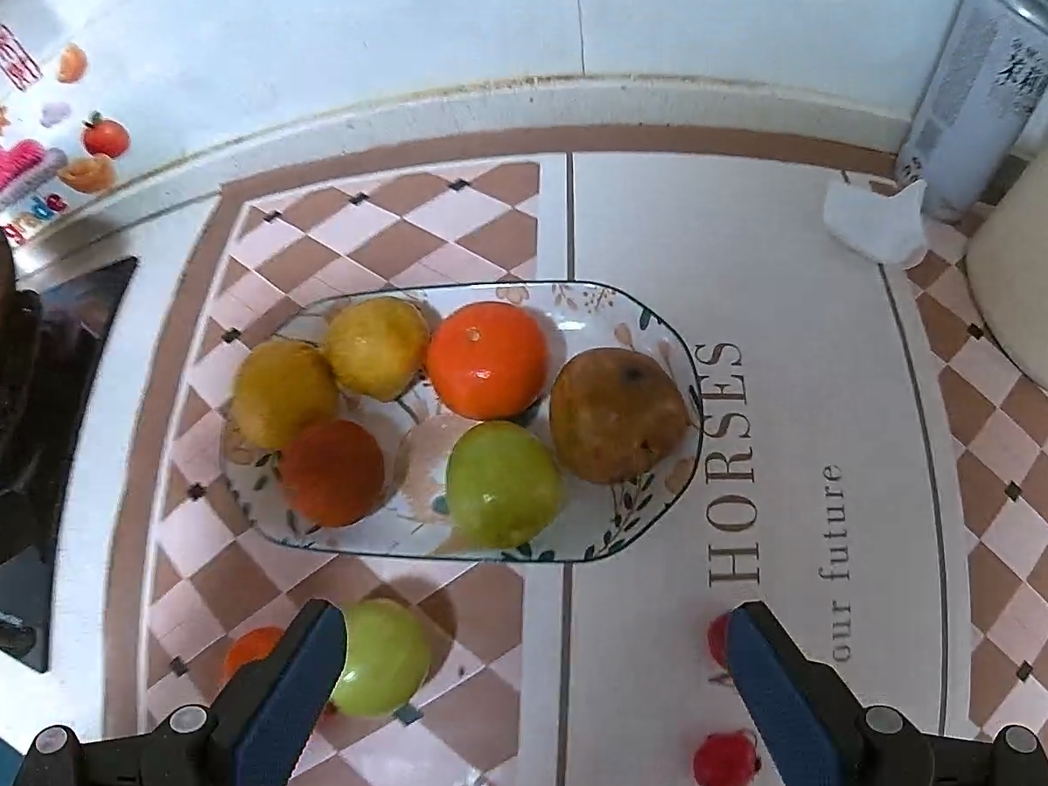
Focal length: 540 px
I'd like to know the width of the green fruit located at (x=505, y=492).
5.3 centimeters.
